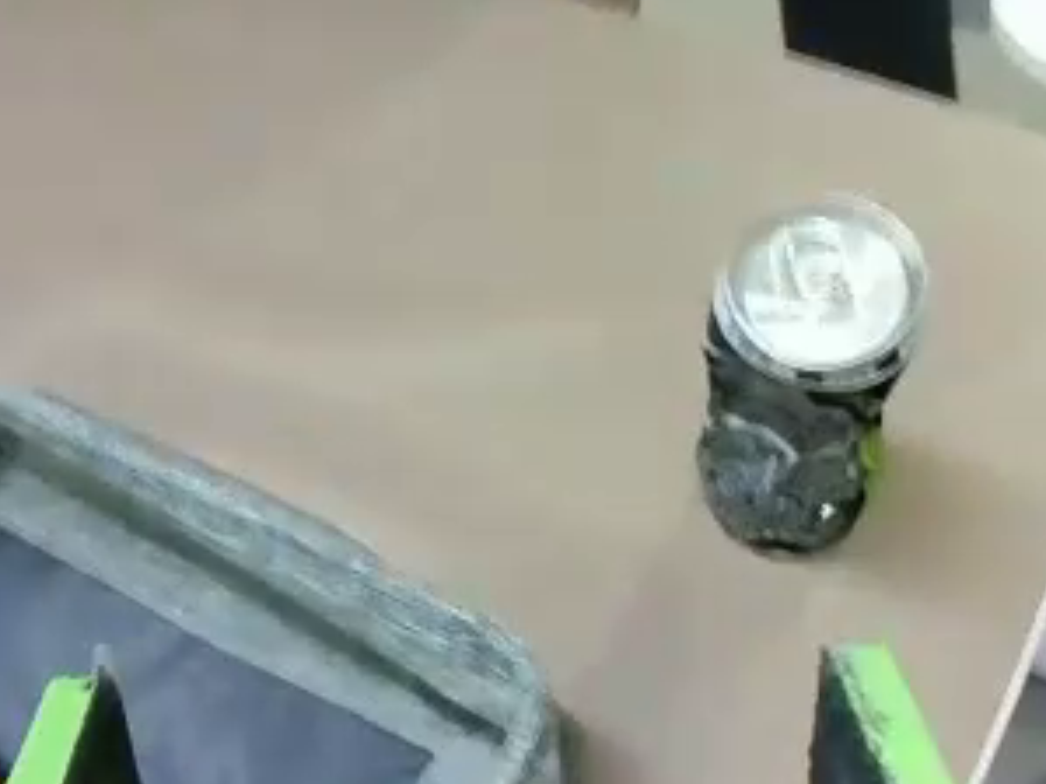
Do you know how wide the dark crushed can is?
Maybe 5.0 cm.
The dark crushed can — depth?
The dark crushed can sits about 31.2 cm away.
